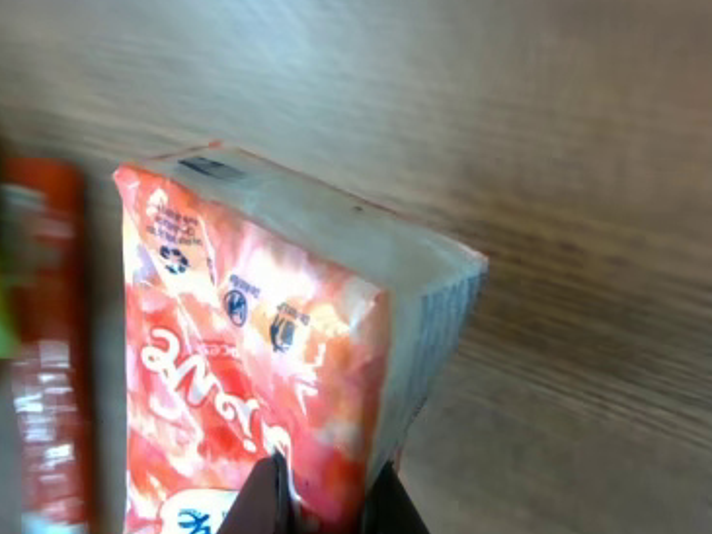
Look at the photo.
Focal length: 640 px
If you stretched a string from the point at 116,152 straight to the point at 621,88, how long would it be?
13.8 centimetres
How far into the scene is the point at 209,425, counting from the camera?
10.8 centimetres
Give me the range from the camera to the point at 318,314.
8.5 centimetres
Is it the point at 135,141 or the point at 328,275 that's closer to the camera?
the point at 328,275
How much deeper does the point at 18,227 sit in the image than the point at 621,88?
7.3 centimetres
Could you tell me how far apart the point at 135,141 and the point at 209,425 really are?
10.6 centimetres
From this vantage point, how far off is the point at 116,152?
18.7 centimetres
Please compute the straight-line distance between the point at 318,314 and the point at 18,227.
15.7 centimetres
